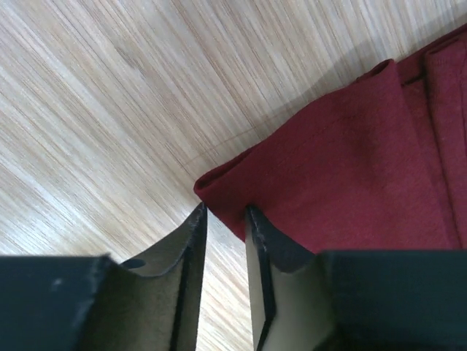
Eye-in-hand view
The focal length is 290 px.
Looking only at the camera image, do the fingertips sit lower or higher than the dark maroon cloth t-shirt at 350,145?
lower
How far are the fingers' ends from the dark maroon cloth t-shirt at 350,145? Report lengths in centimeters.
approx 6.9 cm
